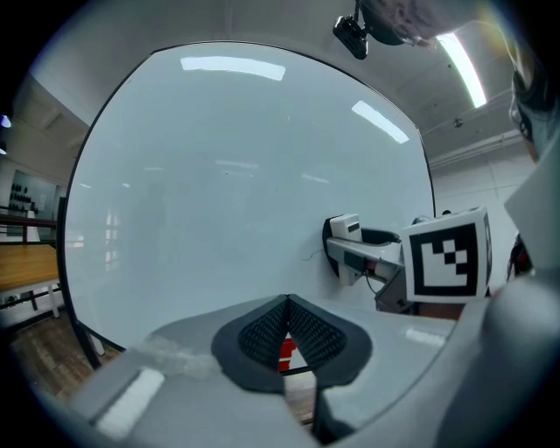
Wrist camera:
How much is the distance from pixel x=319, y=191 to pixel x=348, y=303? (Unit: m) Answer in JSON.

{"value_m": 0.235}

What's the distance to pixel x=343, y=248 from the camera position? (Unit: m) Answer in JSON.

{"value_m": 0.169}

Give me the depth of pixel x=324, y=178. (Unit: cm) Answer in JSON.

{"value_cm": 23.8}

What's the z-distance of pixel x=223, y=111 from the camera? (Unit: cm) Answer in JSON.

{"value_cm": 18.9}

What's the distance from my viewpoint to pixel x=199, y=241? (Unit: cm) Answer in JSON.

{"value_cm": 17.4}

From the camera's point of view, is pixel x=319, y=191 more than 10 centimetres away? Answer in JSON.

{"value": true}

